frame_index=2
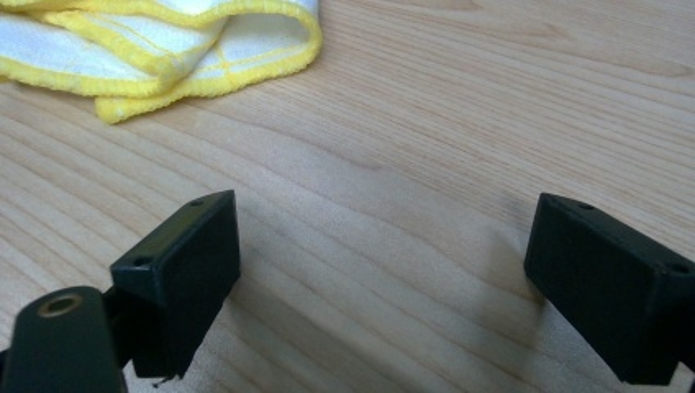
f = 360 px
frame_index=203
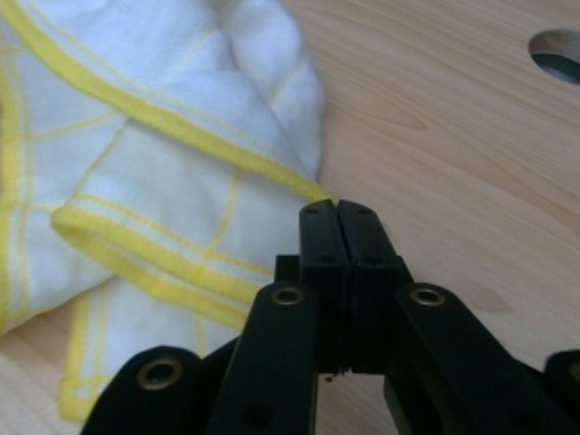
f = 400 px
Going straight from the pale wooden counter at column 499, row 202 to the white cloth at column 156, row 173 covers 14.1 centimetres.
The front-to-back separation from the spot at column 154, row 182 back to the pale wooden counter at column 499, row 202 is 5.1 centimetres.
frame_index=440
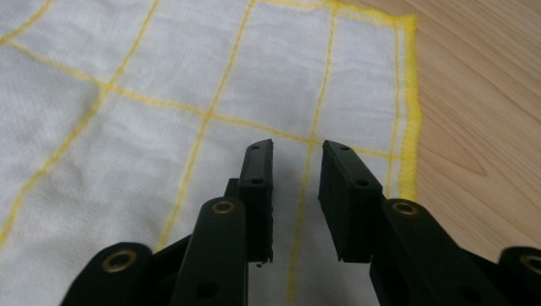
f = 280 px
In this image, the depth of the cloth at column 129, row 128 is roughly 11.8 centimetres.
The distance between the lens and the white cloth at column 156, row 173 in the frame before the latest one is 12.2 centimetres.
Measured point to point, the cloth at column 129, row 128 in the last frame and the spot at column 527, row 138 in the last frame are 18.8 centimetres apart.
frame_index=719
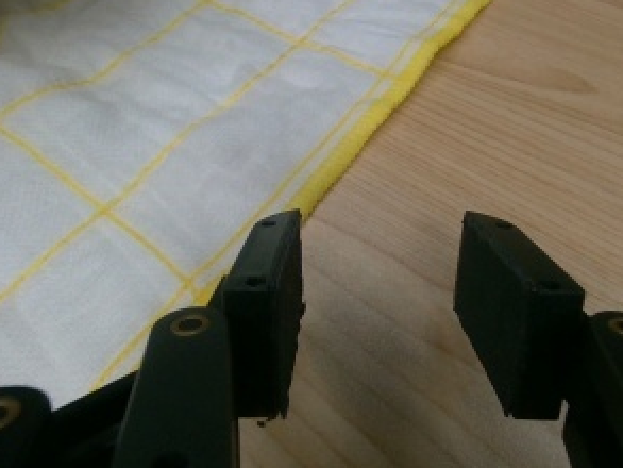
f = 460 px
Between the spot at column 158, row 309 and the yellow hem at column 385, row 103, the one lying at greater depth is the yellow hem at column 385, row 103.
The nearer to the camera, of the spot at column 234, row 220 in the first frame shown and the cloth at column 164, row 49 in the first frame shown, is the spot at column 234, row 220 in the first frame shown.
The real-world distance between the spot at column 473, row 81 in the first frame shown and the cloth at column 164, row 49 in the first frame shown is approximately 11.3 centimetres.
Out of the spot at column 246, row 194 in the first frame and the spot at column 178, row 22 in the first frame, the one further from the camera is the spot at column 178, row 22 in the first frame.
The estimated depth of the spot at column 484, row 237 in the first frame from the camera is 10.4 centimetres.
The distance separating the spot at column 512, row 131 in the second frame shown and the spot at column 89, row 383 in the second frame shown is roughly 20.6 centimetres.
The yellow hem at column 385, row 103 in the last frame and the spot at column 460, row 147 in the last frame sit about 2.9 centimetres from each other.
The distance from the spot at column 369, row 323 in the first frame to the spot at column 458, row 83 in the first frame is 9.3 centimetres.
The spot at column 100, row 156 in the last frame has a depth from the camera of 14.5 centimetres.
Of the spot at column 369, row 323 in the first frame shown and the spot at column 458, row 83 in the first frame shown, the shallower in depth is the spot at column 369, row 323 in the first frame shown.
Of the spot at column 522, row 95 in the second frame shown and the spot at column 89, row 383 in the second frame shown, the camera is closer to the spot at column 89, row 383 in the second frame shown.
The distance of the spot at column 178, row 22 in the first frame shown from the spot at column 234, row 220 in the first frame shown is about 9.1 centimetres.
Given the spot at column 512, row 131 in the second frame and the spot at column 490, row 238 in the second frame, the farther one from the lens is the spot at column 512, row 131 in the second frame.
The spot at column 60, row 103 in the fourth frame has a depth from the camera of 15.5 centimetres.
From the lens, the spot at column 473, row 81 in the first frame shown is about 13.3 centimetres away.
